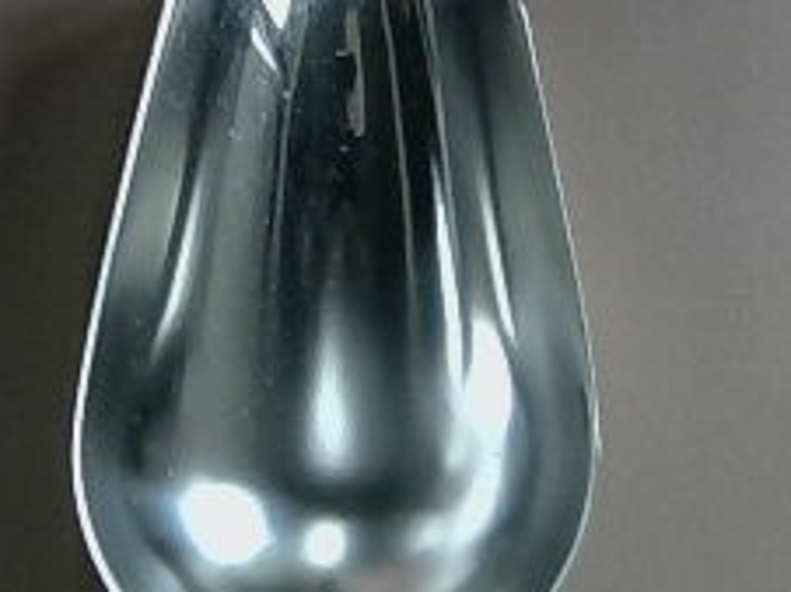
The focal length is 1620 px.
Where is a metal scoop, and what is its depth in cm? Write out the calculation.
Location: (330, 439)
Endpoints: (76, 432), (583, 517)
Span in the image = √((583 - 76)² + (517 - 432)²) = 514 px
Actual span ≈ 9.7 cm
Distance = focal length · actual span / span in the image = 1620 · 9.7 / 514 = 30.6 cm
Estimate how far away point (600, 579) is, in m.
0.35
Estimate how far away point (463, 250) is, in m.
0.32
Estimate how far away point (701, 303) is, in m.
0.35
